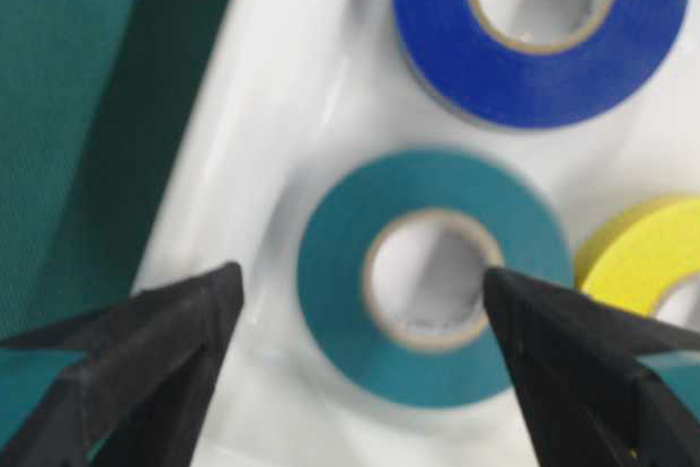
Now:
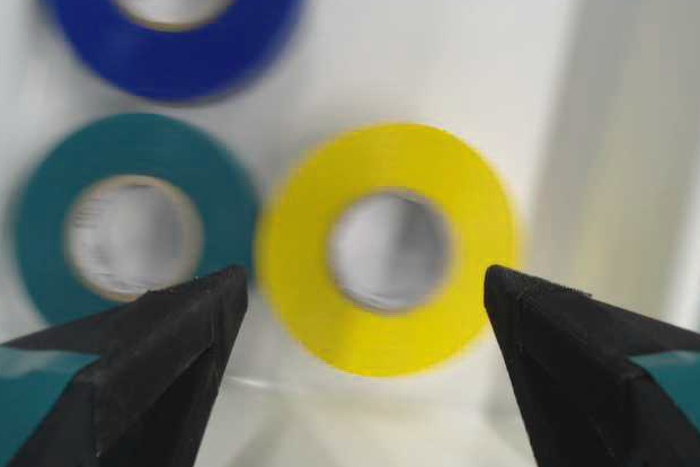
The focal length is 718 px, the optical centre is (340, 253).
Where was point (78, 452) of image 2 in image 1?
on the gripper
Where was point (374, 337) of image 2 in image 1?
hidden
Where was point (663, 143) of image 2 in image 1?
out of view
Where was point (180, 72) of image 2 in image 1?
[532, 102]
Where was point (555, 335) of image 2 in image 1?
on the gripper
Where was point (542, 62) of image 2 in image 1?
out of view
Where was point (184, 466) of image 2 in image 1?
on the gripper
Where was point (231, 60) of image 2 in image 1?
[592, 97]
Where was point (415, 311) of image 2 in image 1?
out of view
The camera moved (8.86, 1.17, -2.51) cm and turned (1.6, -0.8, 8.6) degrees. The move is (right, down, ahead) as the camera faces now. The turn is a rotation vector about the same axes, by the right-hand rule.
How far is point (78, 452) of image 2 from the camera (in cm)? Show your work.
Match in image 1: it moves with the camera, so can't triangulate
Depth ≈ 9.2 cm
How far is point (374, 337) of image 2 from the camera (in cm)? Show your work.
Match in image 1: hidden, so can't triangulate
Depth ≈ 20.5 cm
